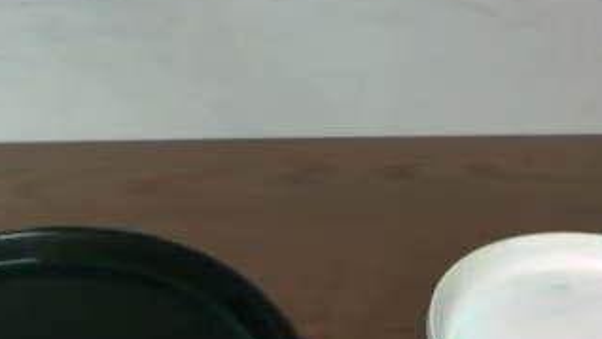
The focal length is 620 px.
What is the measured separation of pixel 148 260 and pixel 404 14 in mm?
321

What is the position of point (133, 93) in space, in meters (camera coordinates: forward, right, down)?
(0.590, -0.162, -0.073)

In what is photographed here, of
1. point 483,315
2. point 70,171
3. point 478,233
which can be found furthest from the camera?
point 70,171

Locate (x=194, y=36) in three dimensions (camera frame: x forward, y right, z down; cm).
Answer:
(56.8, -9.9, -12.1)

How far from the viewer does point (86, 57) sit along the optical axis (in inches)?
22.54

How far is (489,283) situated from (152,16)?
372 mm

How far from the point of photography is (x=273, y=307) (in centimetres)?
35.6

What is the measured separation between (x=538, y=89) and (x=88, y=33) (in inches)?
16.63

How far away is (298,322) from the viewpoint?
1.196ft

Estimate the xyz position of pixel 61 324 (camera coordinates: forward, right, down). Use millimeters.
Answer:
(356, -145, 94)

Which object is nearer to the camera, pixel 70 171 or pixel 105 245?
pixel 105 245

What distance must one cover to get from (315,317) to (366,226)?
113mm

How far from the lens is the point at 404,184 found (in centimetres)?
52.5

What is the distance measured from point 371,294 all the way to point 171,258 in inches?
5.23

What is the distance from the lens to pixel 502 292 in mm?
371

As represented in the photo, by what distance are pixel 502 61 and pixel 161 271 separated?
0.37 m

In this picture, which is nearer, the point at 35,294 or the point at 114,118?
the point at 35,294

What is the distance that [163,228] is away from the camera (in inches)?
18.20

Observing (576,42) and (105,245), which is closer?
(105,245)

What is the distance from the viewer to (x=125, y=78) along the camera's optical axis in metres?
0.58

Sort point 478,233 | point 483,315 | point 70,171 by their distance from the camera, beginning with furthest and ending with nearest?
point 70,171 → point 478,233 → point 483,315

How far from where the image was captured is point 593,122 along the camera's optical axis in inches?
24.16

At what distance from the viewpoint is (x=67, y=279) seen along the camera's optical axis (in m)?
0.40
